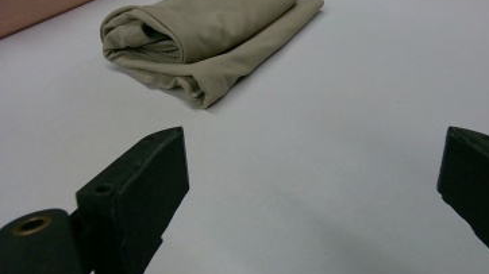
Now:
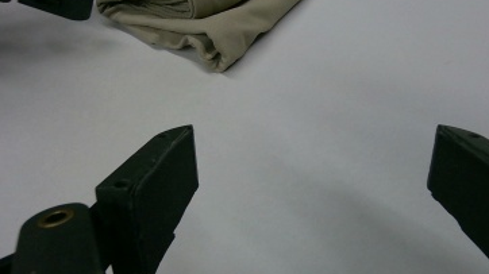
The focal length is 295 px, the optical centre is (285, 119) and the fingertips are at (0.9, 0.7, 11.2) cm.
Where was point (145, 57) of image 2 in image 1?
[140, 95]
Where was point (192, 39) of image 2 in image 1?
[181, 80]
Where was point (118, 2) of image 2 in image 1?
[121, 49]
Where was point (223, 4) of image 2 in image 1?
[210, 52]
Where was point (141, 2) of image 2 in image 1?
[141, 49]
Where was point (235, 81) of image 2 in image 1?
[217, 116]
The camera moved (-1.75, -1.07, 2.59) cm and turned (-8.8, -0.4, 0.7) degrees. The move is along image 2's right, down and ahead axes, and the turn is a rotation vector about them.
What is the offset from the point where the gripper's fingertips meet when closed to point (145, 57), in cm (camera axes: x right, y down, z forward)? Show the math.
In image 1: (140, 95)
Lens distortion: small
Without the rotation = (140, 95) rotated by (8.8, 0.4, -0.7) degrees = (139, 50)
Shift in y = 50 − 57 = -7 px, too small to triangulate
Depth ≈ 20.9 cm
Right of the camera ≈ -10.1 cm
Down from the camera ≈ -4.5 cm
Offset = (right, down, depth) − fingertips = (-10.1, -4.5, 20.9) − (0.9, 0.7, 11.2) = (-11.0, -5.2, 9.7) cm
Between the fingers? no
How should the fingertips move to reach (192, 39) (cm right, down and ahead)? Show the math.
In image 1: (181, 80)
Lens distortion: small
Without the rotation = (181, 80) rotated by (8.8, 0.4, -0.7) degrees = (179, 34)
Shift in x = 179 − 192 = -13 px
Pixels from centre = 179 − 285 = -106 px
Depth = (focal length × move right − pixels from centre × move ahead) ÷ shift = (295 × (-1.75) − (-106) × 2.59) ÷ (-13) = (-516.25 − (-274.54)) ÷ (-13) = -241.71 ÷ (-13) = 18.6 cm
Right of the camera = (x − centre x) × depth ÷ focal length = (192 − 285) × 18.6 ÷ 295 = -5.9 cm
Down from the camera = (y − centre y) × depth ÷ focal length = (39 − 119) × 18.6 ÷ 295 = -5.0 cm
Offset = (right, down, depth) − fingertips = (-5.9, -5.0, 18.6) − (0.9, 0.7, 11.2) = (-6.8, -5.7, 7.4) cm
Between the fingers? no
